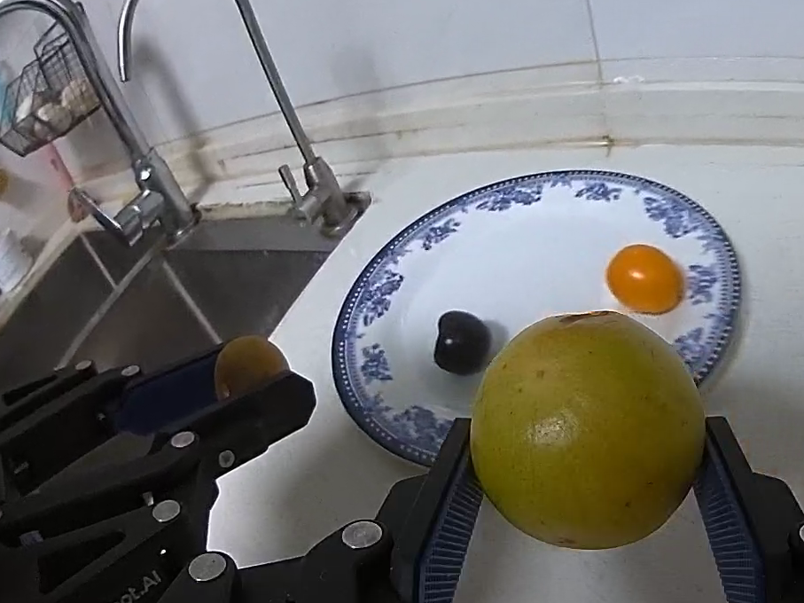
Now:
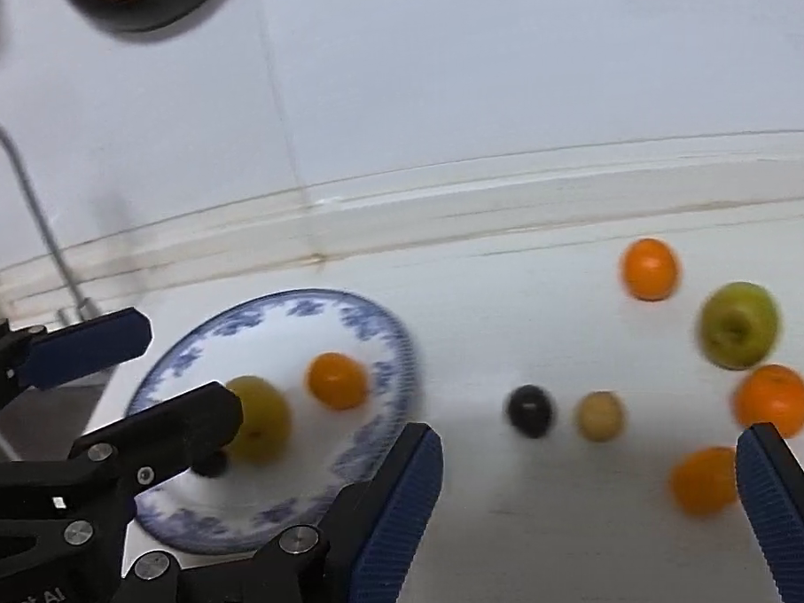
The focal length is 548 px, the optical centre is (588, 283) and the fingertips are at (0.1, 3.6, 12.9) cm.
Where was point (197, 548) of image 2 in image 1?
[428, 459]
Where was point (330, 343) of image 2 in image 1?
[635, 234]
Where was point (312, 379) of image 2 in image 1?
[612, 273]
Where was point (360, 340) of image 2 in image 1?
[670, 236]
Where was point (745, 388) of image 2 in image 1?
out of view
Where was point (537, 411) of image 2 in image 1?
out of view
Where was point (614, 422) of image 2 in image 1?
out of view
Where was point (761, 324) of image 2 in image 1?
out of view
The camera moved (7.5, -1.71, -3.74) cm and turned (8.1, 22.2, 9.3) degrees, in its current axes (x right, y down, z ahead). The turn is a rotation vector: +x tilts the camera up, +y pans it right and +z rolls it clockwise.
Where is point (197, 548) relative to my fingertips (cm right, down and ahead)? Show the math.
Same point in image 1: (428, 459)
Lens distortion: too large to triangulate
Estimated depth ~ 19.9 cm
Right of the camera ~ -19.7 cm
Down from the camera ~ 13.4 cm
Offset = (right, down, depth) - fingertips = (-19.7, 13.4, 19.9) - (0.1, 3.6, 12.9) = (-19.8, 9.8, 7.0) cm
Would closing now pinch that exact spot? no
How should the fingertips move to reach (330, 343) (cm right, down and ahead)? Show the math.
Same point in image 1: (635, 234)
Lens distortion: too large to triangulate
Estimated depth ~ 33.4 cm
Right of the camera ~ -17.2 cm
Down from the camera ~ 4.0 cm
Offset = (right, down, depth) - fingertips = (-17.2, 4.0, 33.4) - (0.1, 3.6, 12.9) = (-17.3, 0.4, 20.5) cm
Would closing now pinch that exact spot? no
